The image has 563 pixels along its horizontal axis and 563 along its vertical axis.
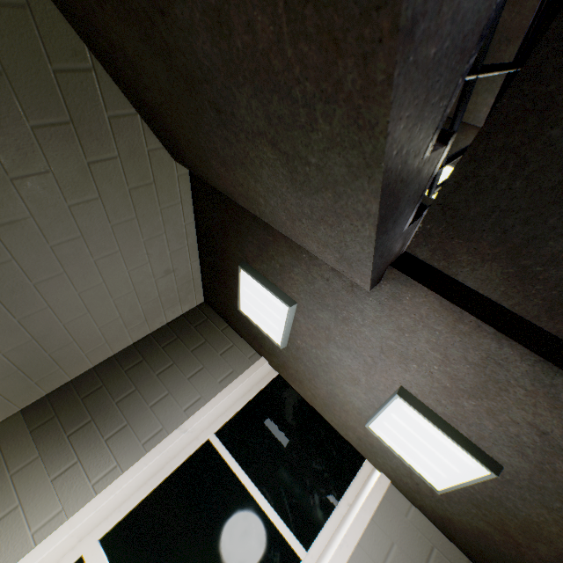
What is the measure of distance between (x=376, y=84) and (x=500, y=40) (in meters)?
3.56

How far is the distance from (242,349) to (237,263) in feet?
3.05

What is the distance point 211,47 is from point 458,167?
35.5 inches

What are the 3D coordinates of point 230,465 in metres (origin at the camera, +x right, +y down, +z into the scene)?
(-0.39, 1.39, 2.12)

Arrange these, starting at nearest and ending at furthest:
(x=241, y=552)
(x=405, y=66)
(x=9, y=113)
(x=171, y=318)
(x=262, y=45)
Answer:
(x=405, y=66) < (x=262, y=45) < (x=9, y=113) < (x=241, y=552) < (x=171, y=318)

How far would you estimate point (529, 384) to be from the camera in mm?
1015

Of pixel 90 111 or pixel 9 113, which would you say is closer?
pixel 9 113

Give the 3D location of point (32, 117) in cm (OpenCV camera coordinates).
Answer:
(-110, -73, 124)

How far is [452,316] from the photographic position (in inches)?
43.2

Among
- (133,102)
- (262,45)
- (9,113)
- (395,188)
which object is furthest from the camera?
(133,102)

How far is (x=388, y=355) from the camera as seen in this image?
1.44 meters

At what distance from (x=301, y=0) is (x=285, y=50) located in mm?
94

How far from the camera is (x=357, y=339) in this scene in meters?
1.55

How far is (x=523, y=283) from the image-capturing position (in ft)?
3.33

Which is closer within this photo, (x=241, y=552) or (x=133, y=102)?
(x=133, y=102)

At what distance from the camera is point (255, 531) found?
189 centimetres

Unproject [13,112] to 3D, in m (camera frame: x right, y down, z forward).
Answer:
(-1.14, -0.72, 1.19)

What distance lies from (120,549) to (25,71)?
2.61 metres

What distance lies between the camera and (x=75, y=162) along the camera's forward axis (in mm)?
1452

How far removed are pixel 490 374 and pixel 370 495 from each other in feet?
4.60

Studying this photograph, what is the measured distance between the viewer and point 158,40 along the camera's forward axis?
77cm

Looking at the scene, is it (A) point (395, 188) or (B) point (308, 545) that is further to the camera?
(B) point (308, 545)

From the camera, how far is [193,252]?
96.1 inches
